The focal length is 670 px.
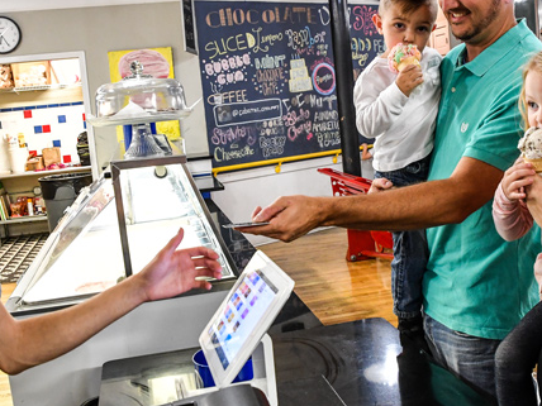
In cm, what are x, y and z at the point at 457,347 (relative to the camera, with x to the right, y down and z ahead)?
(55, 43, 195)

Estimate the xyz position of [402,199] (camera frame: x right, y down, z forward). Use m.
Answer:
(0.34, -0.01, 1.72)

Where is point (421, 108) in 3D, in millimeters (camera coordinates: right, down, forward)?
(651, -411, 2842)

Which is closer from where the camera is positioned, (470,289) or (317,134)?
(470,289)

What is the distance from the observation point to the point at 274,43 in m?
8.18

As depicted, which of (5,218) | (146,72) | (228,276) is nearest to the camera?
(228,276)

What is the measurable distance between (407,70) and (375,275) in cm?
378

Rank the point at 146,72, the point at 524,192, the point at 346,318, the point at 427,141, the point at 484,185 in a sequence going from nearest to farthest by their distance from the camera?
the point at 524,192
the point at 484,185
the point at 427,141
the point at 346,318
the point at 146,72

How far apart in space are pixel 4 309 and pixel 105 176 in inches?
78.4

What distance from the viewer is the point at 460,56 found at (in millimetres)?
2084

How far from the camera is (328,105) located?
869 centimetres

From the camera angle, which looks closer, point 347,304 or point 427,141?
point 427,141

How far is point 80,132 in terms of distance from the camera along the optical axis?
10431 millimetres

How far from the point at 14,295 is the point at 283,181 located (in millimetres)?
6226

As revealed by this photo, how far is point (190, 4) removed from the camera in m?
6.89

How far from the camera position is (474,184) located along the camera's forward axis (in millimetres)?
1734

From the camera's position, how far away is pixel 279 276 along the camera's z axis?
4.44 feet

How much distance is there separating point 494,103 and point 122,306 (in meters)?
1.15

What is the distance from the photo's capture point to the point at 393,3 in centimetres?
320

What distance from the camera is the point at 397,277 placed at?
2.78m

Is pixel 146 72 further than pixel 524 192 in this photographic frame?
Yes

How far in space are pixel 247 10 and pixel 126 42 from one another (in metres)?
1.48

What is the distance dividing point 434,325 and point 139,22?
6.50m
